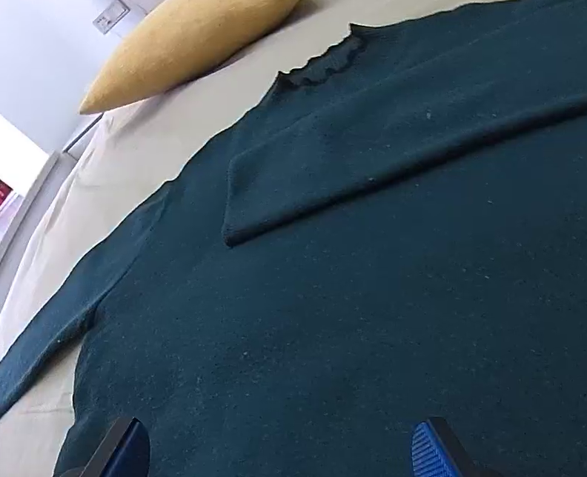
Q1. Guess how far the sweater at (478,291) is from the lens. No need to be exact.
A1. 19 cm

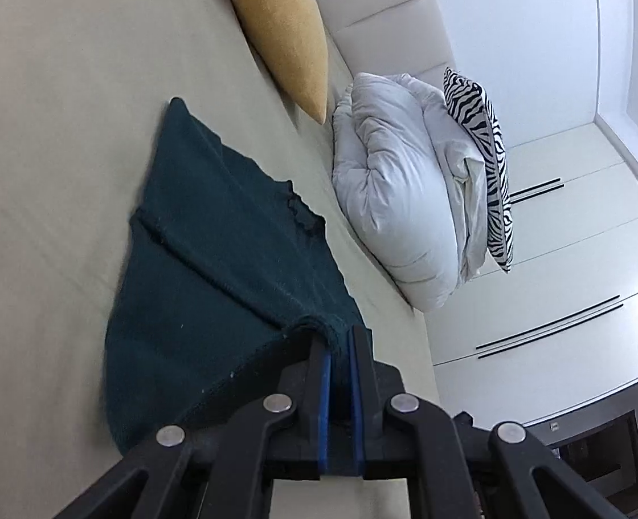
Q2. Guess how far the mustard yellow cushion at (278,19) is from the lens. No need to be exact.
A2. 48 cm

